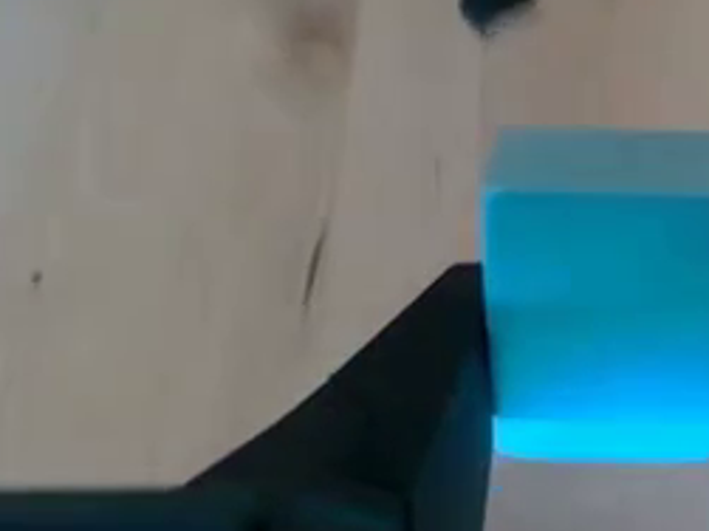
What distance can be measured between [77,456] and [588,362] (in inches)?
9.40

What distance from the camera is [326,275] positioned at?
307 mm

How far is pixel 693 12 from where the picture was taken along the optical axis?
327 mm

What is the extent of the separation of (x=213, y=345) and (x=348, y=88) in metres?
0.102

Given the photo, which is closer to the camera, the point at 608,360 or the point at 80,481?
the point at 608,360

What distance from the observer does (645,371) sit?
0.086 m

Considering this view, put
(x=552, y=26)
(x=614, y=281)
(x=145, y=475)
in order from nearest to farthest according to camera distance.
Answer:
(x=614, y=281) → (x=145, y=475) → (x=552, y=26)

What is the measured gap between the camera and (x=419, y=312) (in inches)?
3.82

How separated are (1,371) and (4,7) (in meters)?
0.142

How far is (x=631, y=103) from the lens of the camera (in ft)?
1.039

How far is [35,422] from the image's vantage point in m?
0.302

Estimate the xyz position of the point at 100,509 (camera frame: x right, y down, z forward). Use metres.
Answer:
(-0.009, 0.009, 0.038)

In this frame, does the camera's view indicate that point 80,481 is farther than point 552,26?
No

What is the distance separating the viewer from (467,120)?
0.321m

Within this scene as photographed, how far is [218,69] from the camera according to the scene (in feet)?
1.118

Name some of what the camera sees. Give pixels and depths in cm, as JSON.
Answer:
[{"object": "mint green block", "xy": [662, 309], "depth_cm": 8.0}]

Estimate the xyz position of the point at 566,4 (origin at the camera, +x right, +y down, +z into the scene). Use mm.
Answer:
(81, -100, 334)

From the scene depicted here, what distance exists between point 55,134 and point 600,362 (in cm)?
28.8
